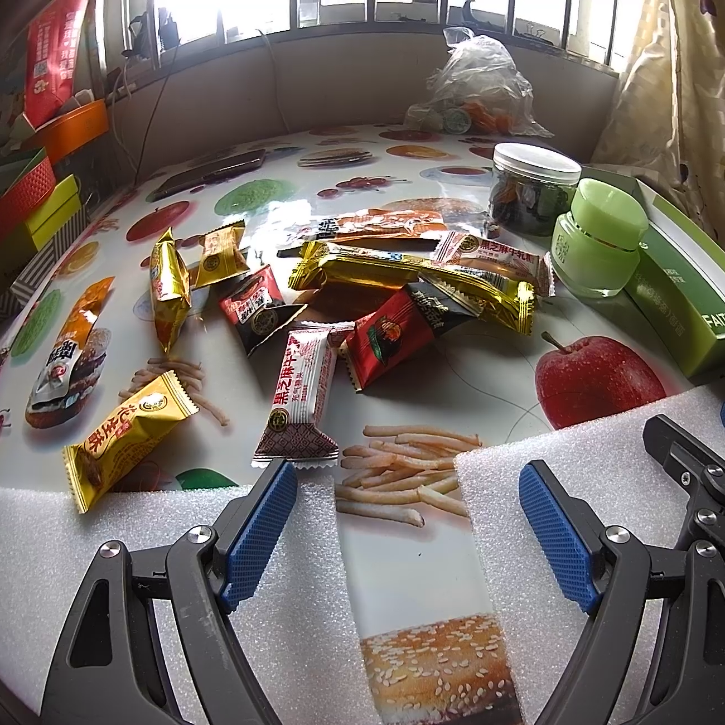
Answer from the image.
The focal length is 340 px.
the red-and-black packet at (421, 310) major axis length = 6.1 centimetres.
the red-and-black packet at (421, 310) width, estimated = 2.6 centimetres.
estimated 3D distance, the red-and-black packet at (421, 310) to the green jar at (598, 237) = 11.6 centimetres.
